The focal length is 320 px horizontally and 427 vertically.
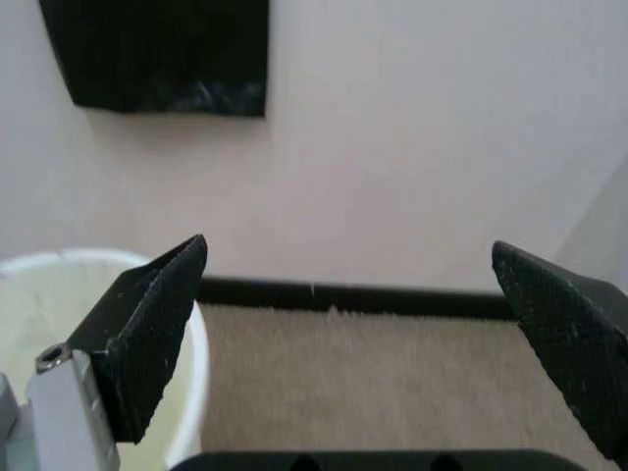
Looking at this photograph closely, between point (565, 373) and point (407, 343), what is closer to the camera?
point (565, 373)

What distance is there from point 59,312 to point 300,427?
0.338 meters

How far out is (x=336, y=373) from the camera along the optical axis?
1.839 feet

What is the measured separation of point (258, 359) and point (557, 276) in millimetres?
537

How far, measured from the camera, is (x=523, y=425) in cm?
51.0

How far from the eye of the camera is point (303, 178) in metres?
0.570

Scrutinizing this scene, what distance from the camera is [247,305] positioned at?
0.665 metres

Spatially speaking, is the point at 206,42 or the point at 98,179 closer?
the point at 206,42

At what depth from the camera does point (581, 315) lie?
0.079m

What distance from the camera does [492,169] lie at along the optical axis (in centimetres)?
55.9

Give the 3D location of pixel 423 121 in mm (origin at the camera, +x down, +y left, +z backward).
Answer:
(-145, -189, -530)

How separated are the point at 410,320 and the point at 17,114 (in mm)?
770

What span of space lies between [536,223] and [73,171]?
862 millimetres

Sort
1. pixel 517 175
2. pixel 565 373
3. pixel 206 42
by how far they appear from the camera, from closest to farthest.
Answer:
pixel 565 373
pixel 206 42
pixel 517 175

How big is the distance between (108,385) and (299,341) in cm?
55.7

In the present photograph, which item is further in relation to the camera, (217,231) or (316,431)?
(217,231)

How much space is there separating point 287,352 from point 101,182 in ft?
1.358

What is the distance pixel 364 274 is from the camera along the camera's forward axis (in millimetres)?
643

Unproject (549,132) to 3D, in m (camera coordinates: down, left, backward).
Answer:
(-0.132, -0.407, -0.535)

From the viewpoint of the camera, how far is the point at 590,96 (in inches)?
20.15

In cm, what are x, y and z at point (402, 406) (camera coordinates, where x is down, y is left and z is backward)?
(21.1, -15.3, -52.2)

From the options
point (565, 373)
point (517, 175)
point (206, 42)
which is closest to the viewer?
point (565, 373)

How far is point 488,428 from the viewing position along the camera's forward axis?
502 millimetres
